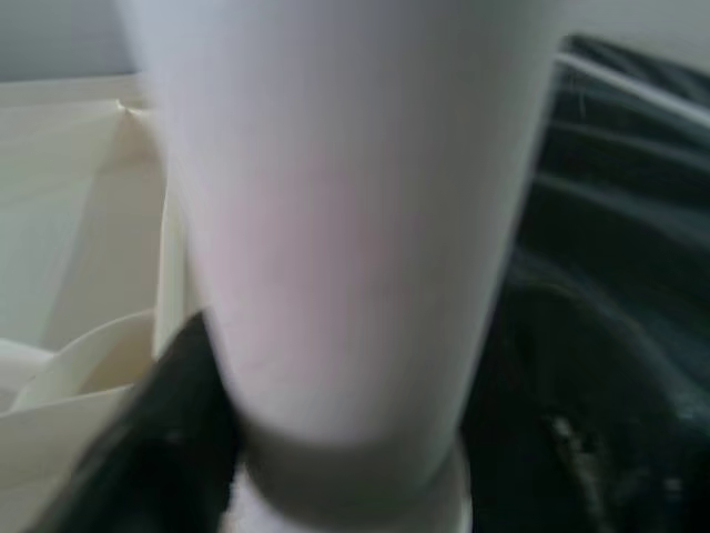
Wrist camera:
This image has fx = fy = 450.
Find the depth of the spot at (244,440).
6.3 centimeters.

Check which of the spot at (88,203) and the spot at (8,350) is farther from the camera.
The spot at (88,203).

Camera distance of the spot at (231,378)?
6.1 centimeters.

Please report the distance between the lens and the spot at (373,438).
5.8 centimeters.

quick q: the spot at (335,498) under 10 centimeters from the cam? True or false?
True.

